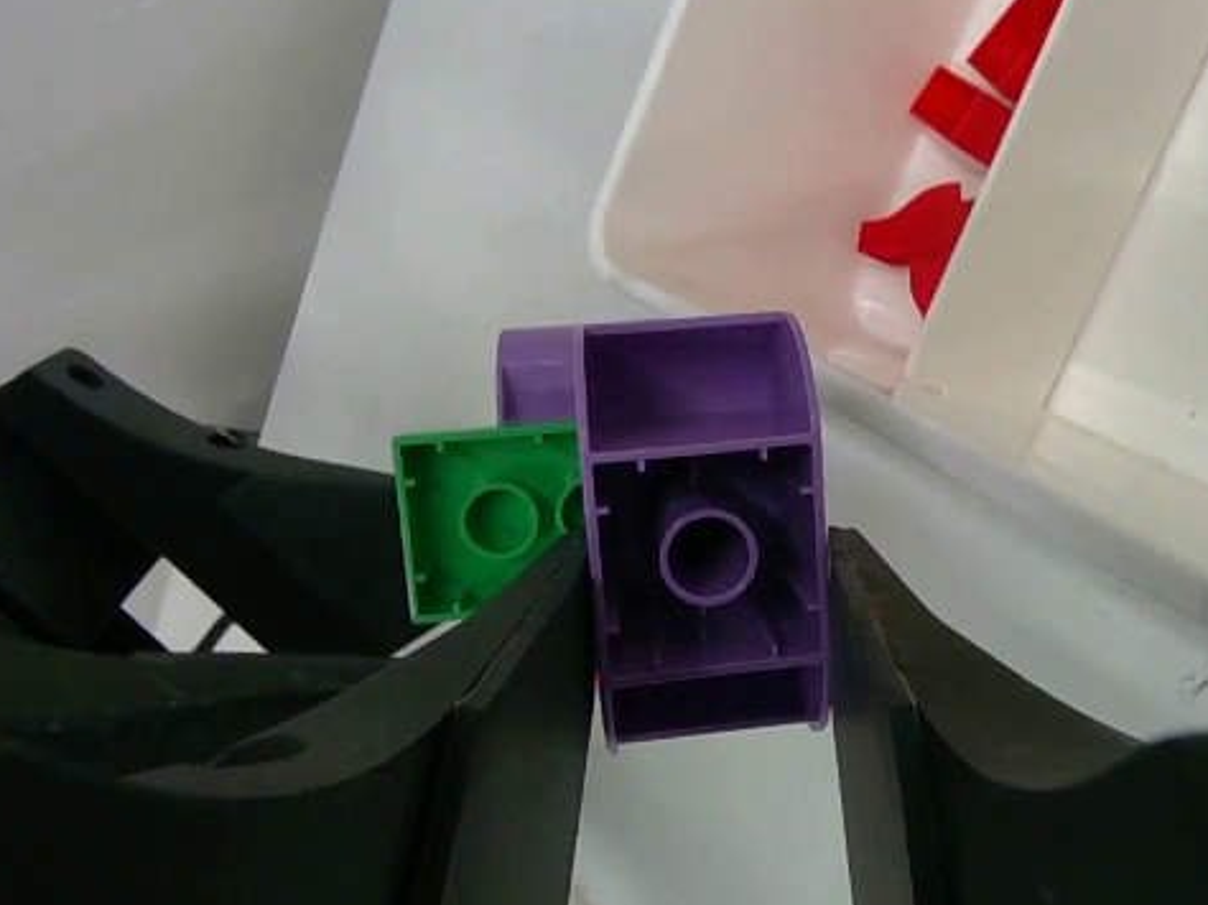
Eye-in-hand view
- If an outpainting tool extended the scene outward past the purple brick at (699, 414), away from the green brick at (488, 493), which border would grow, right or left?
= right
- Would the NumPy slice img[:, img.shape[1] // 2:] include the red lego at (954, 108)?
= yes
- If an ultrasonic sensor beside the lens pinged both, which echo would return last: the red lego at (954, 108) or the purple brick at (699, 414)?
= the red lego
- Suppose a toss meant for the red lego at (954, 108) hit the green brick at (488, 493) instead. Did it go wide to the left or right of the target, as seen by the camera?
= left
- To bring the camera into contact with one of the red lego at (954, 108) or the green brick at (488, 493), which needs more travel?
= the red lego
